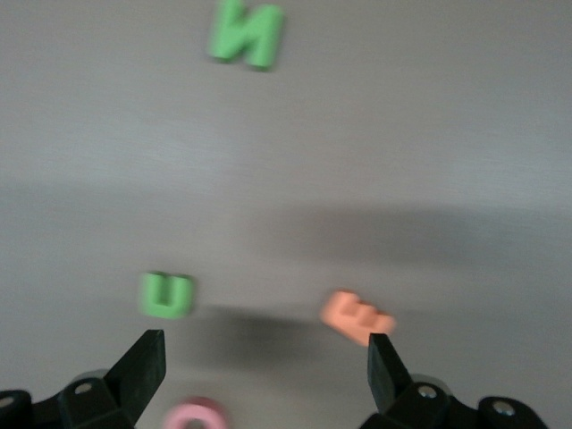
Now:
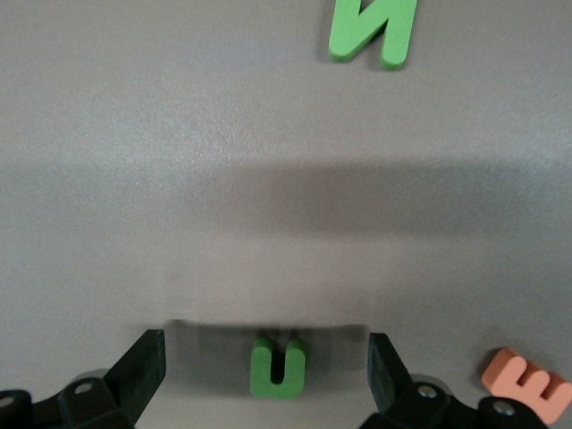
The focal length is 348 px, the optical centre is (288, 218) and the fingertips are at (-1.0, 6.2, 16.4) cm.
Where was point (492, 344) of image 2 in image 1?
[333, 285]
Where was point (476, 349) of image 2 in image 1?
[321, 288]
